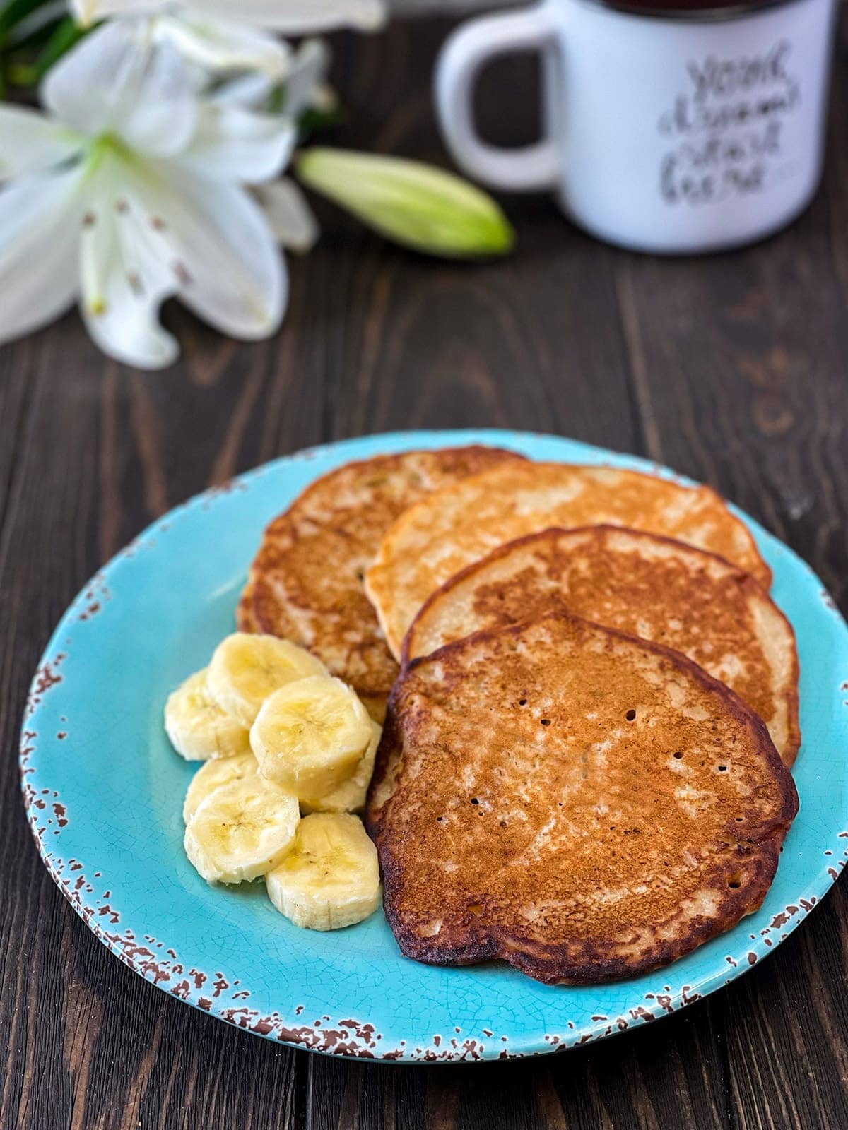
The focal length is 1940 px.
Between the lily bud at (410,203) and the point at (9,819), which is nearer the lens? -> point at (9,819)
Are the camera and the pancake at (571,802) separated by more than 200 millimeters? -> Yes
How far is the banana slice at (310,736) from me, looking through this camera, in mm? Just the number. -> 515
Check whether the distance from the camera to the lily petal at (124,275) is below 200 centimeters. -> Yes
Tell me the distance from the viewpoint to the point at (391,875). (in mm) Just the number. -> 503
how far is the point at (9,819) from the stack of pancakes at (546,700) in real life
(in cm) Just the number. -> 16.8
